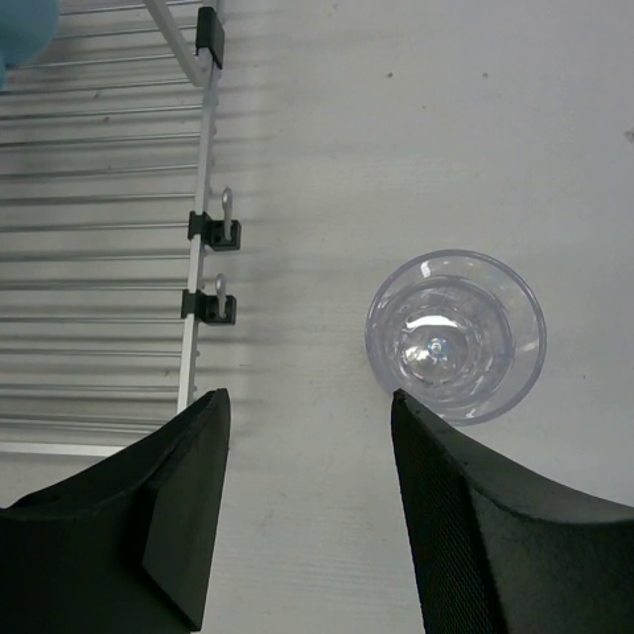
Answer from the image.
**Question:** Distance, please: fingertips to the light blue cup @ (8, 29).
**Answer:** Estimated at 39.8 centimeters.

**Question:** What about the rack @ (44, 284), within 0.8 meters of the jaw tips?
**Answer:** Yep.

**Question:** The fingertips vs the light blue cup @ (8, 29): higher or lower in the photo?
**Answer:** The fingertips are lower in the photo.

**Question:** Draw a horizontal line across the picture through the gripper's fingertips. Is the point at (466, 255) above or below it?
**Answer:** In the picture, the point at (466, 255) is above the gripper's fingertips.

